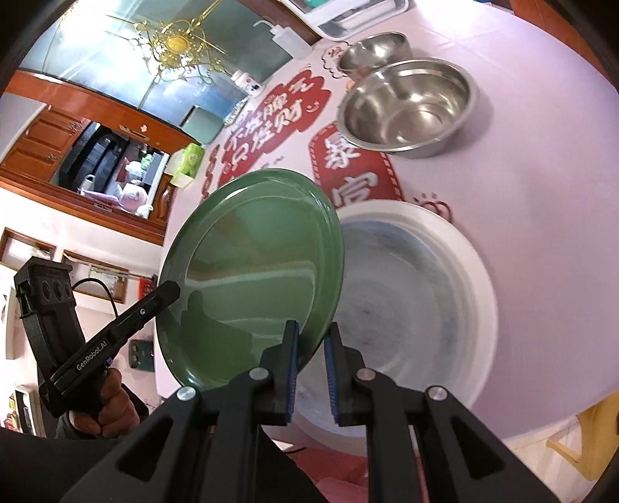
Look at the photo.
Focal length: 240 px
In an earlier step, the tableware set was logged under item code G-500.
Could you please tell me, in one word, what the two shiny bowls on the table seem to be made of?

Metal

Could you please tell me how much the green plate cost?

Sorry, the photo can't show that.

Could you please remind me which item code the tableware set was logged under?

Item code G-500.

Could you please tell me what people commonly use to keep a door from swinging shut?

A doorstop.

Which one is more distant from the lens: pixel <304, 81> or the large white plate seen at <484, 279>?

pixel <304, 81>

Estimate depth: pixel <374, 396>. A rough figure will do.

0.07 meters

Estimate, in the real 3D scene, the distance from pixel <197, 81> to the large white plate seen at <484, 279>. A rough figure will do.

0.92 meters

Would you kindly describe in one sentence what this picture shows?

A black gripper is at a green plate above a pale pink table, with a large white round dish and two bowls nearby, while a hand holds another gripper on the left.

